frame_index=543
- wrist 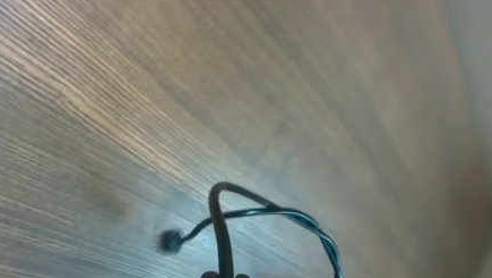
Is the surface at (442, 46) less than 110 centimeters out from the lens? yes
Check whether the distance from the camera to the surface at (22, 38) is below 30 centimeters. yes
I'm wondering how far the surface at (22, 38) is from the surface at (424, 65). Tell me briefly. roughly 46.5 centimeters
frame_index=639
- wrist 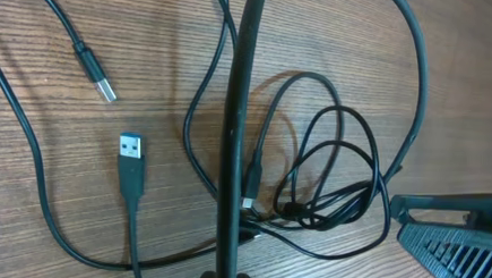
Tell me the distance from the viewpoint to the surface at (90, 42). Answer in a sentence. It's about 19.3 centimeters away.
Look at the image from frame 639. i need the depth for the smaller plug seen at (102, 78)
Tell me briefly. Estimated at 19.4 centimeters.
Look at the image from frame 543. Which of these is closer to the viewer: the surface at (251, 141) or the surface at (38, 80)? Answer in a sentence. The closer one is the surface at (38, 80).
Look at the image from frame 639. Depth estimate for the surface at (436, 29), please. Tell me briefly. 41.5 centimeters from the camera.
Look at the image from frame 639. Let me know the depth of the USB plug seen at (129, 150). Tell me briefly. Looks like 20.7 centimeters.
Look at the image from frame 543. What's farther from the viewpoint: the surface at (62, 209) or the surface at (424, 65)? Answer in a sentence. The surface at (424, 65) is farther.
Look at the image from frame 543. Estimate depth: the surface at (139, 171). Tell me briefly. Looks like 24.2 centimeters.
